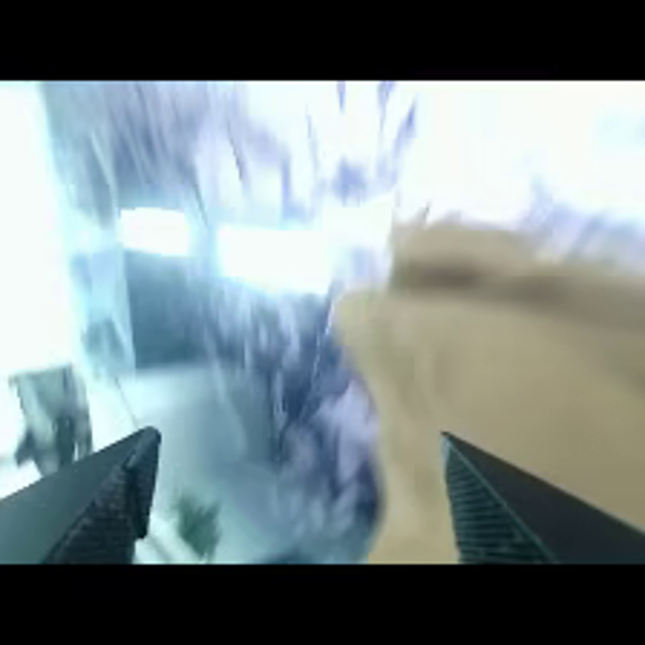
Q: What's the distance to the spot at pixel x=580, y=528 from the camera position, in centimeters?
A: Depth: 13.4 centimeters.
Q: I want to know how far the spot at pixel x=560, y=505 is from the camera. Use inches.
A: About 5.8 inches.
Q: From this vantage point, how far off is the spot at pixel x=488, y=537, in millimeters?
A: About 165 millimeters from the camera.
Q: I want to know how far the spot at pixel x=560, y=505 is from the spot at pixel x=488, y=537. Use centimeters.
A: Roughly 2.4 centimeters.
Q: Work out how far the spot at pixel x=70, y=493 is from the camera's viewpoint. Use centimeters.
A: Around 13.7 centimeters.
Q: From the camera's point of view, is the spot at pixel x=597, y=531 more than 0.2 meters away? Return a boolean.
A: false
